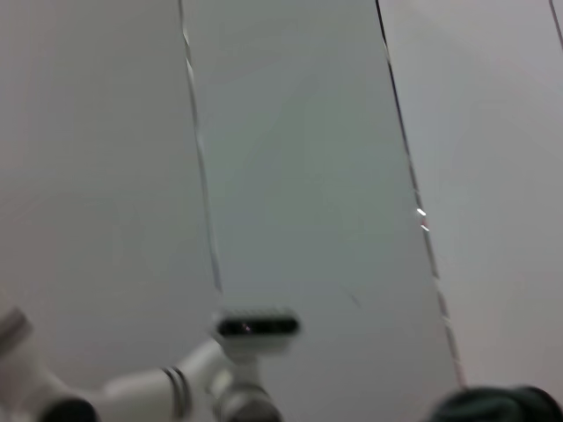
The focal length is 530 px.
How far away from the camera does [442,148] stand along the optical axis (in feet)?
2.996

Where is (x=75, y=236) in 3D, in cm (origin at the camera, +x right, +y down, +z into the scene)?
(-32.1, 3.6, 81.3)

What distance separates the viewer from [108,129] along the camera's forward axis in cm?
86.7

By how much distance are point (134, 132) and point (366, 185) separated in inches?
16.02

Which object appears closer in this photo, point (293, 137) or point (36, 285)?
point (36, 285)

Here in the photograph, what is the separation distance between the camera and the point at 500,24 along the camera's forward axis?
819mm

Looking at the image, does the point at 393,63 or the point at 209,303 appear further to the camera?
the point at 393,63

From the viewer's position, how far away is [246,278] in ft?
2.820

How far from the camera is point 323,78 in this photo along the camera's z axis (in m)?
0.982

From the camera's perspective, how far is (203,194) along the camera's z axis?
881mm

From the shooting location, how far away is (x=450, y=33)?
0.903 m

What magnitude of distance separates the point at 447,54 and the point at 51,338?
2.513ft

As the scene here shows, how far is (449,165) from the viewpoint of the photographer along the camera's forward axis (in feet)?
2.951

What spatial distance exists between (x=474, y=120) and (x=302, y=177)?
0.966 ft

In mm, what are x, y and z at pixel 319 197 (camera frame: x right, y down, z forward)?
(56, -26, 924)

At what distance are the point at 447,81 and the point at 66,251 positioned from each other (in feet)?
2.200
